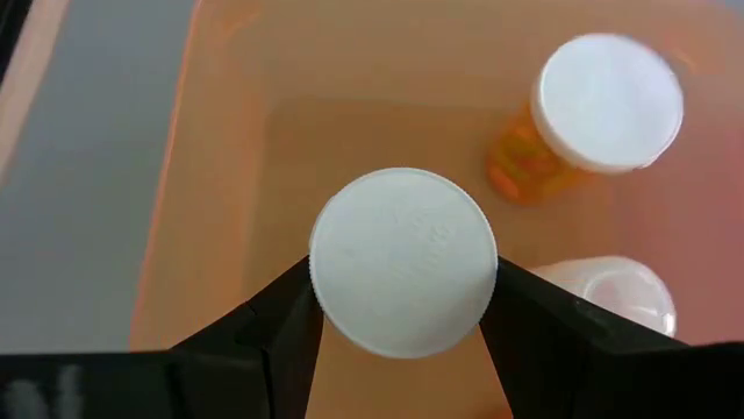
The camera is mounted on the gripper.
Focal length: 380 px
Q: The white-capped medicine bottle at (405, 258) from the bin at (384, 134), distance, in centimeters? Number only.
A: 9.9
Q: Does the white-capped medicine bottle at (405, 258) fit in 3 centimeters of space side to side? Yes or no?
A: No
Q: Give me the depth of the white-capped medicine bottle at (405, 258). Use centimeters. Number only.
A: 9.3
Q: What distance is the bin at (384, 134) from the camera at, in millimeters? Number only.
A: 180
